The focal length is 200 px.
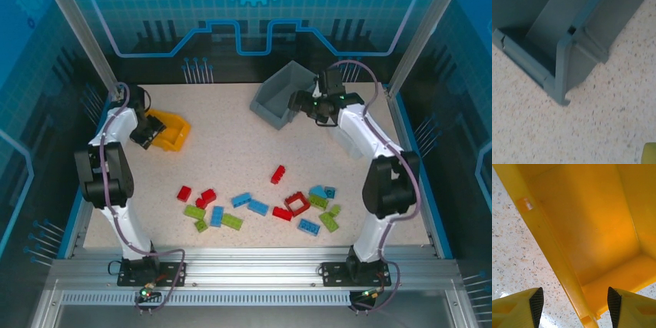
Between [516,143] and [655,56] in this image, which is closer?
[655,56]

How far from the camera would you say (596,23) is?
19.4cm

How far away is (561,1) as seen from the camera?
311mm

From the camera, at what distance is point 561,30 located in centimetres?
30.6

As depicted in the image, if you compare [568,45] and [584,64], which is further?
[584,64]

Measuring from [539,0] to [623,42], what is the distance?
5.57 inches

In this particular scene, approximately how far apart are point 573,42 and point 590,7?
32 millimetres

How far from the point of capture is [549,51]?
309 mm

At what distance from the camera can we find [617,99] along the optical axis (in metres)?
0.266

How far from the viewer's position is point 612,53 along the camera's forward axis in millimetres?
277

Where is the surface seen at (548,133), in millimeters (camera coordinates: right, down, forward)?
(-37, 74, 296)

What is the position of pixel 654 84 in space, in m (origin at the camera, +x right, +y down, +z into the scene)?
(0.096, 0.003, 0.253)

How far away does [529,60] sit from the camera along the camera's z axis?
0.838 feet

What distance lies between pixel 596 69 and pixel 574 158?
4.91 inches

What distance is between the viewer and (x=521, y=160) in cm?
30.7

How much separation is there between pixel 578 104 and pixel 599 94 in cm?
3.3

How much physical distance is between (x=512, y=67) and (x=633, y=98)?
0.652ft

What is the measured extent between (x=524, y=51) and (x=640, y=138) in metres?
0.178

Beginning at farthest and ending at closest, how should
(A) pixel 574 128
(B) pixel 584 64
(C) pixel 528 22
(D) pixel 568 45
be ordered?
(C) pixel 528 22, (A) pixel 574 128, (B) pixel 584 64, (D) pixel 568 45

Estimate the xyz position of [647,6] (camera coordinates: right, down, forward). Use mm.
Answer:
(95, -97, 267)

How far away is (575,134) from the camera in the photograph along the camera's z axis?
0.281 meters

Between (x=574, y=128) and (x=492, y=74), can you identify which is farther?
(x=492, y=74)

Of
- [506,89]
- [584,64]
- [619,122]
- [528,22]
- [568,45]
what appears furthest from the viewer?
[506,89]
